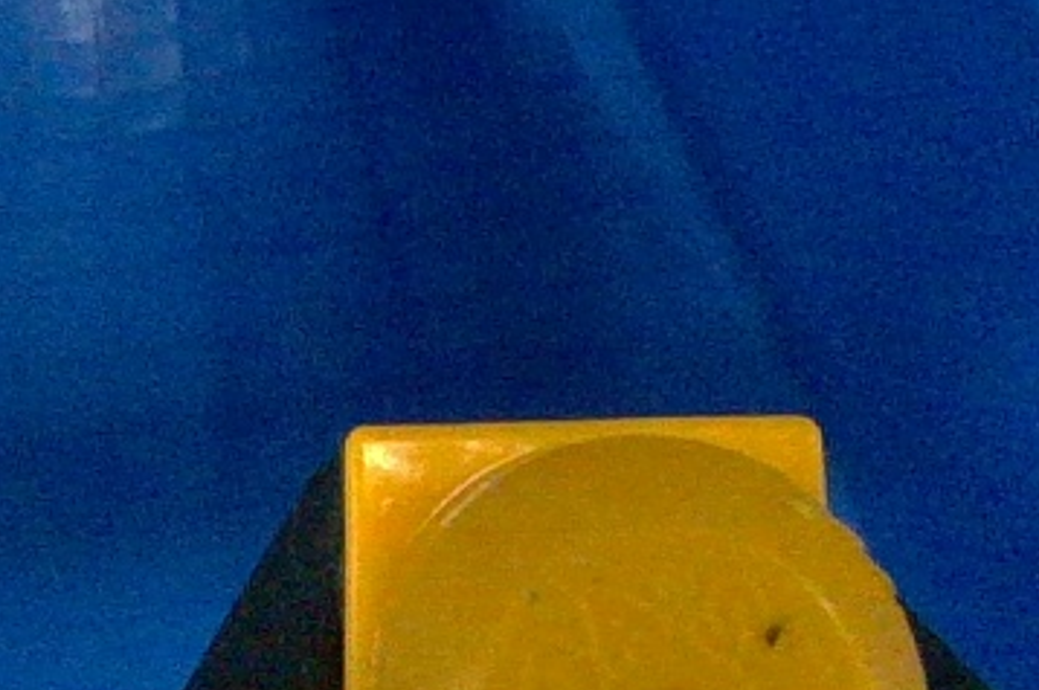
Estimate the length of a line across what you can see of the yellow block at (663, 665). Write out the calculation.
Real span: about 3.3 cm
Endpoints: (343, 665), (921, 665)
Span in pixels = 921 - 343 = 578 px
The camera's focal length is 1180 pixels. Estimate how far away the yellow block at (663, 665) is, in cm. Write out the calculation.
Distance from the camera = focal length * real span / span in pixels = 1180 * 3.3 / 578 = 6.7 cm
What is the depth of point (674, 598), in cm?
6.4
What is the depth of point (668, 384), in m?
0.38
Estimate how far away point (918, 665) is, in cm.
6.5
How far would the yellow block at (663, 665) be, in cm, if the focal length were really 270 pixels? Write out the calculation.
Distance from the camera = focal length * real span / span in pixels = 270 * 3.3 / 578 = 1.5 cm
